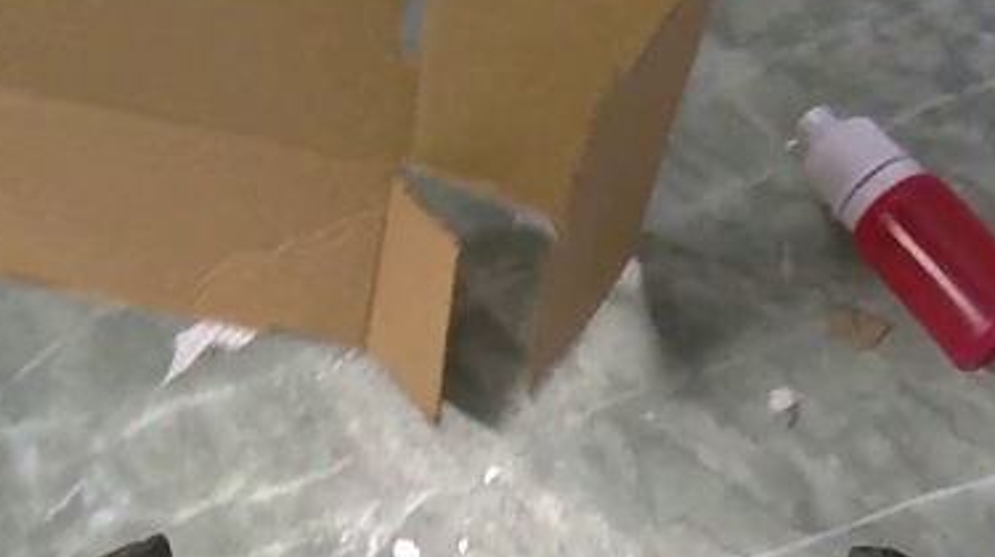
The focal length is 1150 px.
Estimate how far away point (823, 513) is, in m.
0.229
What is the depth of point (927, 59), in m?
0.228
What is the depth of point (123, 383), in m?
0.315
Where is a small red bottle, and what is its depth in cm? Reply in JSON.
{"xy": [924, 247], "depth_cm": 20.7}
